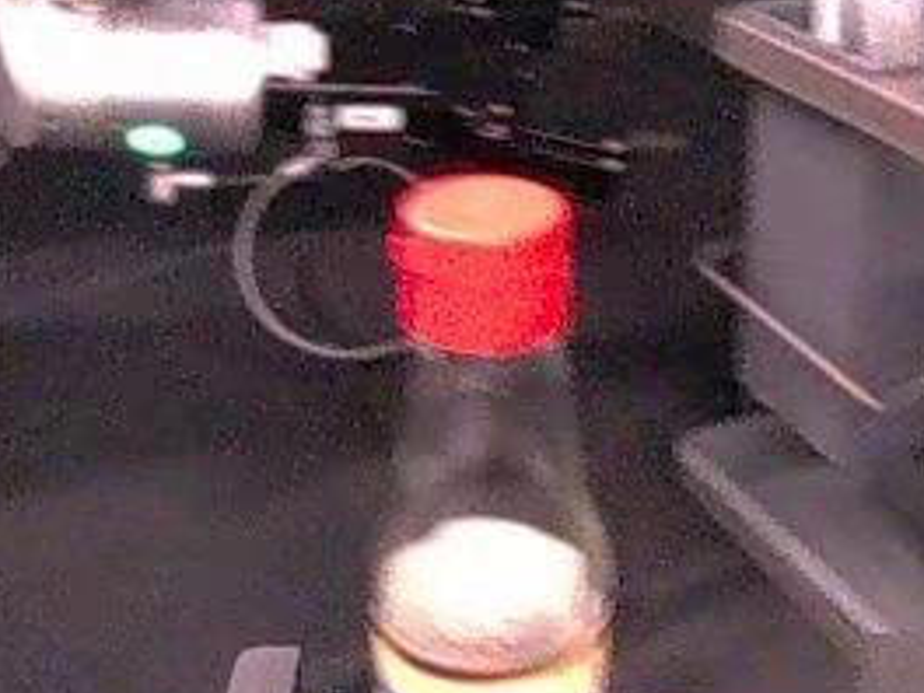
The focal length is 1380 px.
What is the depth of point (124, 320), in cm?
55.7
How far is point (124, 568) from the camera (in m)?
0.418
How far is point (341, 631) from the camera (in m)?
0.396
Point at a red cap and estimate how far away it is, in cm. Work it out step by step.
Position in the image: (484, 243)
Endpoints: (481, 176), (481, 355)
Size in the image = 355 - 176 = 179 px
Real size ≈ 3.2 cm
Depth = focal length · real size / size in the image = 1380 · 3.2 / 179 = 24.7 cm
